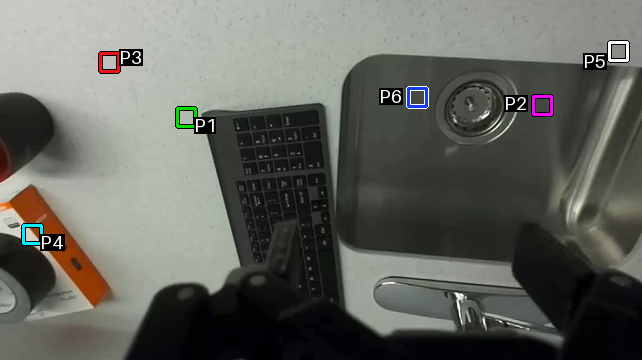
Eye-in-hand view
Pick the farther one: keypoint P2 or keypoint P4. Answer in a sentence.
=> Checking keypoint P2 against keypoint P4, the farther from the camera turns out to be keypoint P4.
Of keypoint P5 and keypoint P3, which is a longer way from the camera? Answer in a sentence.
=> Of keypoint P5 and keypoint P3, the more remote from the camera is keypoint P3.
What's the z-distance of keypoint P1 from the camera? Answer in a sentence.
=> The z-distance from the camera to keypoint P1 is 486 mm.
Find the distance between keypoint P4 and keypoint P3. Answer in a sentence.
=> The vector from keypoint P4 to keypoint P3 has a length of 259 mm.
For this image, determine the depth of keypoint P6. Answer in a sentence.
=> In camera coordinates, keypoint P6 has a depth of 453 mm.
